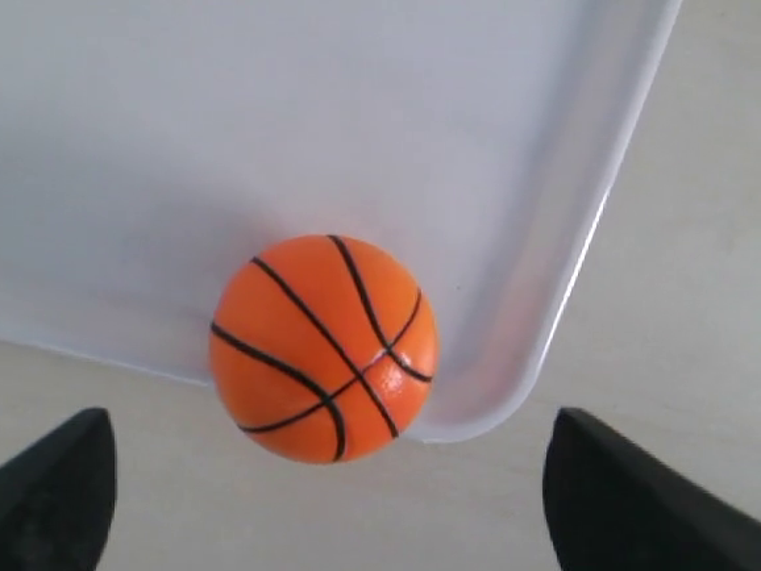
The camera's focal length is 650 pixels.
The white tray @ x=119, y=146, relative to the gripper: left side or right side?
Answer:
Left.
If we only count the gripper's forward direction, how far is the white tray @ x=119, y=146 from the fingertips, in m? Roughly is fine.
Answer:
About 0.09 meters.
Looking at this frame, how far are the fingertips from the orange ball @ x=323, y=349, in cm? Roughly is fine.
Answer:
About 3 centimeters.
